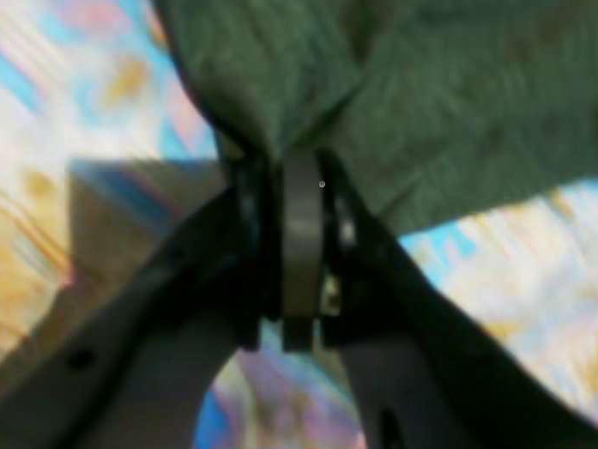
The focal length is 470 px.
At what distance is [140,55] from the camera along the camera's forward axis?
0.103m

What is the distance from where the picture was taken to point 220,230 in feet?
0.294

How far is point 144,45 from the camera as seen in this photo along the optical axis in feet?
0.336

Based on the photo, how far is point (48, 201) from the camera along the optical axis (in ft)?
0.352

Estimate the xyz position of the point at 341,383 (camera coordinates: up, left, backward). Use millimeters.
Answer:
(-43, -12, -129)

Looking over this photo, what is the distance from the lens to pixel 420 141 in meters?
0.116

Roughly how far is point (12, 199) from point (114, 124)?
2.9 centimetres

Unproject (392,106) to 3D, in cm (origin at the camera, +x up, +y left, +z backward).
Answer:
(2.9, -2.3, -11.3)

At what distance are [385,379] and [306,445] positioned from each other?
6.5 cm

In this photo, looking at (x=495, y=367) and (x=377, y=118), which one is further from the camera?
(x=377, y=118)

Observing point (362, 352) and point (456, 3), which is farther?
point (456, 3)

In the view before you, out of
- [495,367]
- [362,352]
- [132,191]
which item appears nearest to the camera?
[495,367]

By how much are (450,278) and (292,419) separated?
58 mm

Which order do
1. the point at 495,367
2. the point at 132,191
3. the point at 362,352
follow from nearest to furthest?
the point at 495,367
the point at 362,352
the point at 132,191

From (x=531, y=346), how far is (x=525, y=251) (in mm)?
31

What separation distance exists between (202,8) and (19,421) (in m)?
0.083

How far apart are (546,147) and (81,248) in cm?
12.2

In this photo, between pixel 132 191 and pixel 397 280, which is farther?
pixel 132 191

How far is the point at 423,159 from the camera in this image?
0.383 ft

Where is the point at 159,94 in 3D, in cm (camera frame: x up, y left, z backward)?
(3.0, 3.2, -10.5)

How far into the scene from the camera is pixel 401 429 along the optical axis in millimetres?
73

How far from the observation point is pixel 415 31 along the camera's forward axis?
111 mm

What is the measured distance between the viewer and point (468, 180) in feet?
0.398
